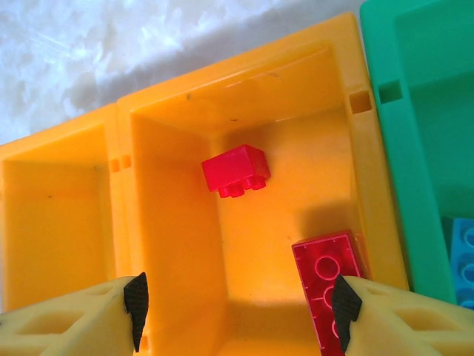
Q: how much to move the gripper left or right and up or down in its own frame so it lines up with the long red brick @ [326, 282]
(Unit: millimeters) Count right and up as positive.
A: +48, -46
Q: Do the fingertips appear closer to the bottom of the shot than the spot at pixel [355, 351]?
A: no
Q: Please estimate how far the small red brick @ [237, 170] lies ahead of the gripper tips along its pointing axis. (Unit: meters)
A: 0.089
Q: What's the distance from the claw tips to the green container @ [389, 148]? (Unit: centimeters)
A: 6.9
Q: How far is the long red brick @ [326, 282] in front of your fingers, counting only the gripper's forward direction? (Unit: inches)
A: 2.0
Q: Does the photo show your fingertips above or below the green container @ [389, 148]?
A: below
